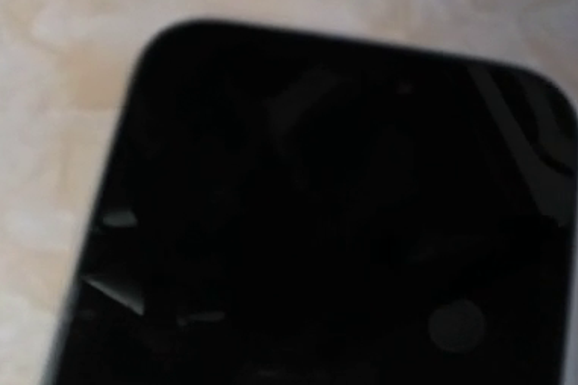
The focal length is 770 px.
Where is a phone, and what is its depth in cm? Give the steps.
Pixel: (319, 319)
Edge pixels: (76, 272), (575, 311)
Size in pixels = √((575 − 76)² + (311 − 272)²) = 501 px
Physical size ≈ 7.5 cm
Depth = focal length × physical size ÷ size in pixels = 770 × 7.5 ÷ 501 = 11.5 cm
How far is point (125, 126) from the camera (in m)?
0.122
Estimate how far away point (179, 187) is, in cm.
11.7
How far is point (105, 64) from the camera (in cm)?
13.3
